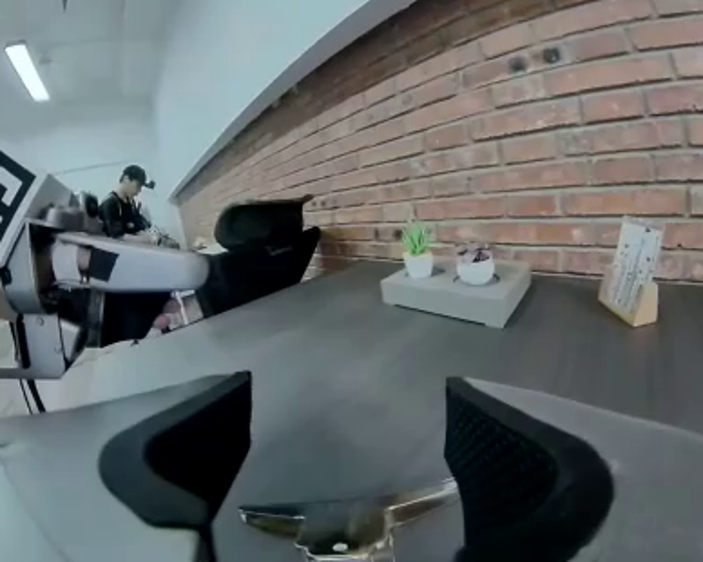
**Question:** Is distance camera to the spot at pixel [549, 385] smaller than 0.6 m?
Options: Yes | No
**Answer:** Yes

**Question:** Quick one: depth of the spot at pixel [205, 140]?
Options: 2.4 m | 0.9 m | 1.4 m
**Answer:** 1.4 m

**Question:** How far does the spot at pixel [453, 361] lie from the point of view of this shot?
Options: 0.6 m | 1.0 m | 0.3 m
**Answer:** 0.3 m

